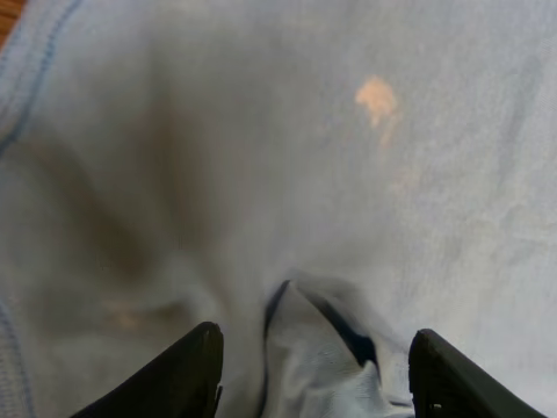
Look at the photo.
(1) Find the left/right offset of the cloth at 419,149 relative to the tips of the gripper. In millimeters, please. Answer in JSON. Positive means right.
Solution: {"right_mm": 36}
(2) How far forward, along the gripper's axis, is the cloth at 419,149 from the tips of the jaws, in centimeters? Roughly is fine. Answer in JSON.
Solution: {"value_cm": 6}
